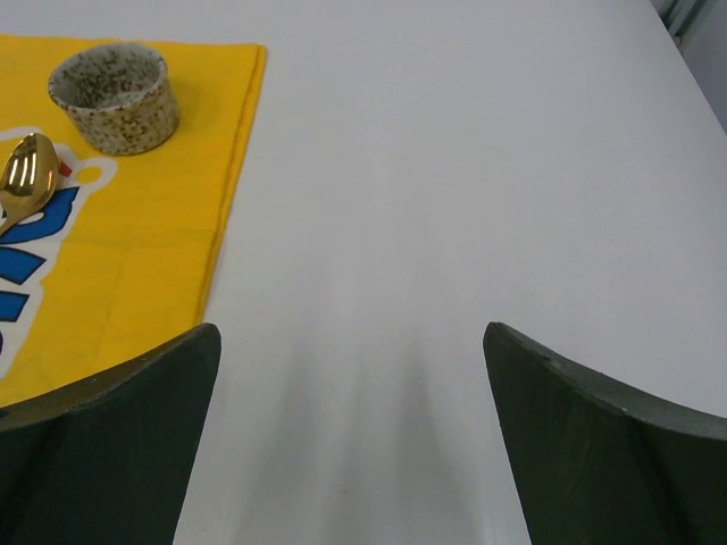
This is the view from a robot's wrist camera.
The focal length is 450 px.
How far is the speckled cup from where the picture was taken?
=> 30.9 cm
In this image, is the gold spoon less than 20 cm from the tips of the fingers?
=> no
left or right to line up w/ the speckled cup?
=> left
